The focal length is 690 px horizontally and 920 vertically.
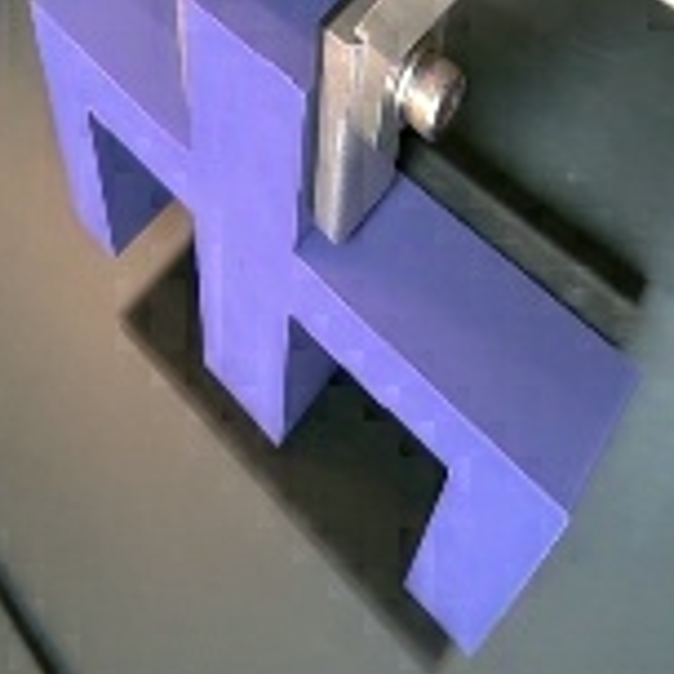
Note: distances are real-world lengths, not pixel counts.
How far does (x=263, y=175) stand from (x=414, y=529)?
9.2 centimetres

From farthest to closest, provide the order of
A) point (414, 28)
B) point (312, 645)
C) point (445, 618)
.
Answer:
1. point (312, 645)
2. point (445, 618)
3. point (414, 28)

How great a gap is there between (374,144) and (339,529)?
0.316 feet

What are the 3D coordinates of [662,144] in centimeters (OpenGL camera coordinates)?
(8.0, 3.6, -18.1)

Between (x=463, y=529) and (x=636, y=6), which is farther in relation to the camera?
(x=636, y=6)

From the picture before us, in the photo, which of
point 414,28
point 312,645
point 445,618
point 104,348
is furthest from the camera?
point 104,348

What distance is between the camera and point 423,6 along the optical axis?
0.11m

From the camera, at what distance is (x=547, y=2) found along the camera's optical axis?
187mm

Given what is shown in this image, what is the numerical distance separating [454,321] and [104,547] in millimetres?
193

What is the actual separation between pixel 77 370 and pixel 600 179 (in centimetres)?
20.0

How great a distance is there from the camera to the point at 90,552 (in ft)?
0.93

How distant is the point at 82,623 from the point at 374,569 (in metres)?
0.16

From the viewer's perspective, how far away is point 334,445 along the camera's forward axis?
202mm

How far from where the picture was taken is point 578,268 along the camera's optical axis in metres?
0.15

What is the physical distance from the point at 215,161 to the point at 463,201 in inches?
2.17

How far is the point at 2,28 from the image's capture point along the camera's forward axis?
273mm

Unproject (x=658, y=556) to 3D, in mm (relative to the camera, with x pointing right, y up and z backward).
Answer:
(82, -42, -192)

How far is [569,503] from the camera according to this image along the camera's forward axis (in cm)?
12.9

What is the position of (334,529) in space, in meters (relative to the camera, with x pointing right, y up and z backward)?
(-0.001, -0.039, -0.192)

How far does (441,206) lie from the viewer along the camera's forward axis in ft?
0.50

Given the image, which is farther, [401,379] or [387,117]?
[401,379]

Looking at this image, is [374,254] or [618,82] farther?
[618,82]

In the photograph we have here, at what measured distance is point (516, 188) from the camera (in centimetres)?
19.7
